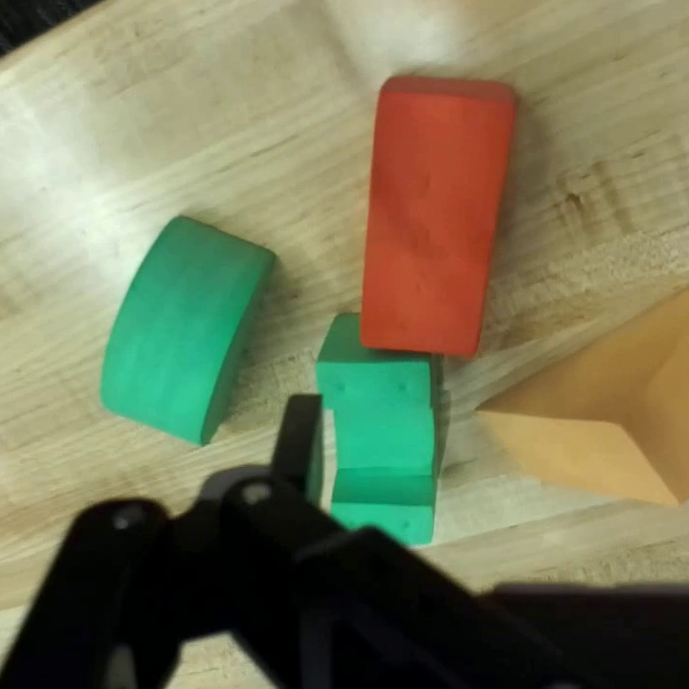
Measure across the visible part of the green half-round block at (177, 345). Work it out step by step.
Actual size ≈ 7.2 cm
Endpoints: (151, 426), (217, 228)
Size in pixels = √((217 − 151)² + (426 − 228)²) = 209 px
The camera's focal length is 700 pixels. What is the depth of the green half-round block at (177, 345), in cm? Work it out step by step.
Depth = focal length × actual size ÷ size in pixels = 700 × 7.2 ÷ 209 = 24.1 cm
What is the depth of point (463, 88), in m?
0.193
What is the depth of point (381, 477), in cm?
25.4
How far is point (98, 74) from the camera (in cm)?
22.9
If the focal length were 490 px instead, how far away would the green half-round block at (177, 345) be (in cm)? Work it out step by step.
Depth = focal length × actual size ÷ size in pixels = 490 × 7.2 ÷ 209 = 16.9 cm
